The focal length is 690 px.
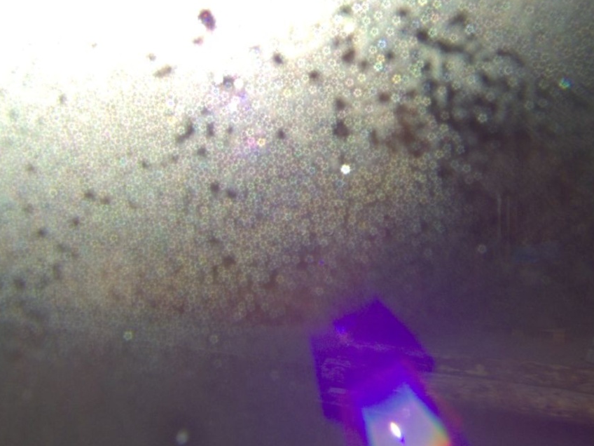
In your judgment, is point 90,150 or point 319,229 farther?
point 90,150

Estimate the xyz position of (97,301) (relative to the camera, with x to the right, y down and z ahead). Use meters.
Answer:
(-2.92, 1.10, 10.09)

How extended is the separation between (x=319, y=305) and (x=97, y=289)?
13.1ft

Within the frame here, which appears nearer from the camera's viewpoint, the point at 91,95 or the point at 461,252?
the point at 461,252

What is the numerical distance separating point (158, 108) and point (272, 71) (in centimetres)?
547

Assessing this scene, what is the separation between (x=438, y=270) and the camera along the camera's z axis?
10.1 m

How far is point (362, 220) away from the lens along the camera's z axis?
9.48 meters

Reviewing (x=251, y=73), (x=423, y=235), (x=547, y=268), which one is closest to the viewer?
(x=547, y=268)

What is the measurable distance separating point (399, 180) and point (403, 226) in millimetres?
1168

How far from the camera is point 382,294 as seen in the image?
27.4ft

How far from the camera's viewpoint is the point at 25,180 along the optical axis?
33.3m

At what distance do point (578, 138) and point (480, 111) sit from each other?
12.5 ft

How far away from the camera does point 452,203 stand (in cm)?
1049

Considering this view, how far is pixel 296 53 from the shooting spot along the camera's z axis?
1428 centimetres

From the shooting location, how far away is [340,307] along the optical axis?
11.6m

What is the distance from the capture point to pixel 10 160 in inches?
1235

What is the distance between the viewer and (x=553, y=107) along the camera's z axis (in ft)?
57.4

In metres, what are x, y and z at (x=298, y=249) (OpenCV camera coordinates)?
(0.02, 0.34, 9.15)

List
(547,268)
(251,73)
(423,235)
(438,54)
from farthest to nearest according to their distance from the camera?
(251,73) → (438,54) → (423,235) → (547,268)

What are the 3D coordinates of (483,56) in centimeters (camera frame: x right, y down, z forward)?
(386, -330, 1414)

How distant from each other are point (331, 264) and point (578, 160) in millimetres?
13025

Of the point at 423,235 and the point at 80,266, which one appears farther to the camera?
the point at 80,266

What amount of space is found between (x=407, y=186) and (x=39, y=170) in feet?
86.6
